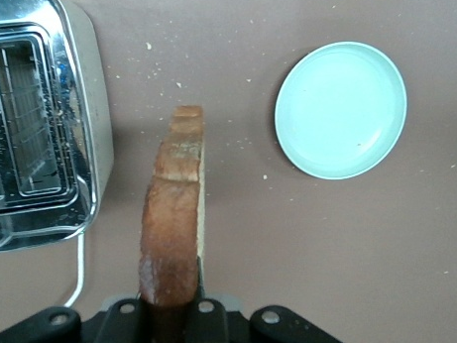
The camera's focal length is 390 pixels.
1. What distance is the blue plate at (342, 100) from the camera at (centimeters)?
55.9 cm
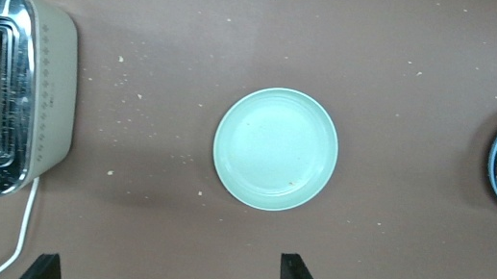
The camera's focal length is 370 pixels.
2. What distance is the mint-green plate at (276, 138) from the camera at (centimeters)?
60.6 cm
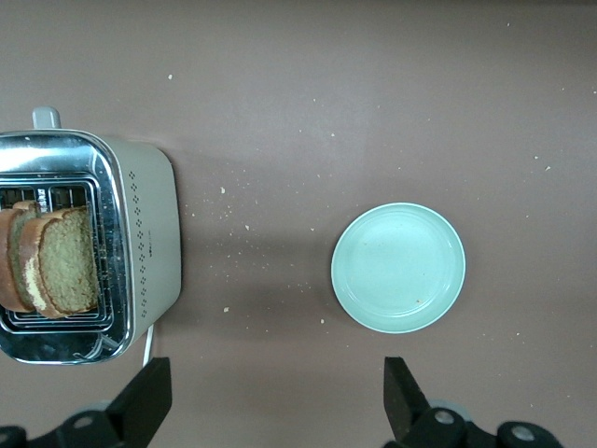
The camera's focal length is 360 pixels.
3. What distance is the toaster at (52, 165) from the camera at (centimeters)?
35.3 cm
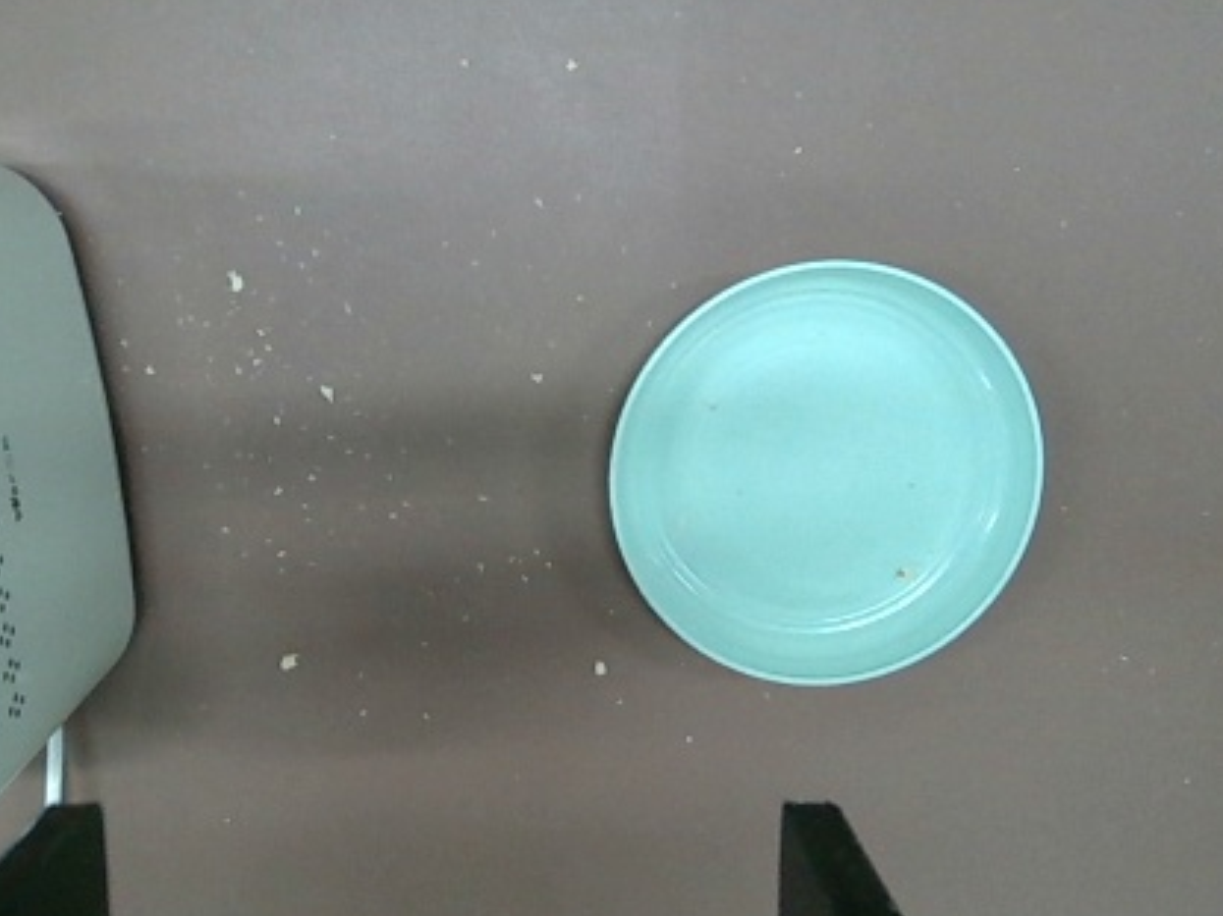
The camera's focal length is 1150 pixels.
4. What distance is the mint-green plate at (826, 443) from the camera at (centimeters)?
53.4 cm
